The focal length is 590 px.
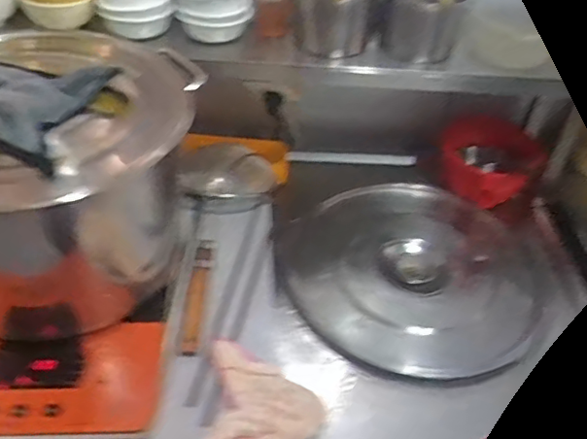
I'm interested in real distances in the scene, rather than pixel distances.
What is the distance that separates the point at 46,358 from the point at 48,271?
104mm

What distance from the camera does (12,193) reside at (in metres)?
0.599

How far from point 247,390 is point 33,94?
426mm

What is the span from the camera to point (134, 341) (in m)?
0.725

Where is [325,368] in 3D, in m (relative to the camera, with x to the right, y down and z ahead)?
(0.043, 0.201, 0.800)

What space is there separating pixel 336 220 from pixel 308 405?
34.3 cm

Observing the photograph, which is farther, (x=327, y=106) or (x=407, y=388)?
(x=327, y=106)

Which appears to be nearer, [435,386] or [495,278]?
[435,386]

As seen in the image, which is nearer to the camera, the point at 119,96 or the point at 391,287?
the point at 119,96

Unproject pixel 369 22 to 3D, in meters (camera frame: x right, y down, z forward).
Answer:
(0.113, -0.290, 0.874)

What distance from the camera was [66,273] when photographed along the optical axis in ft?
2.387

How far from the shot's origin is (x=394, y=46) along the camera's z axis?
0.928 m

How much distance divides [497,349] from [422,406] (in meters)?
0.151

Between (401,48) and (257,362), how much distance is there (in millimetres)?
532

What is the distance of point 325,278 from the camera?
921 mm

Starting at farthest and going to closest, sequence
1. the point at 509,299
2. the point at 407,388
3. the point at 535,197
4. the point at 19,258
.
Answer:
the point at 535,197 → the point at 509,299 → the point at 407,388 → the point at 19,258

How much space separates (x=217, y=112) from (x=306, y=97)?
177mm

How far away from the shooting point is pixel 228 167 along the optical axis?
100.1cm

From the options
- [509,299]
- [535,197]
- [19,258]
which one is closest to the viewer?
[19,258]

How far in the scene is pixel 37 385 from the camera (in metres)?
0.669

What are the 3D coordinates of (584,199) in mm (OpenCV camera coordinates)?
(505, -35, 1028)

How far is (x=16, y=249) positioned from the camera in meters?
0.690

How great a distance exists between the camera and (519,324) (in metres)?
0.884
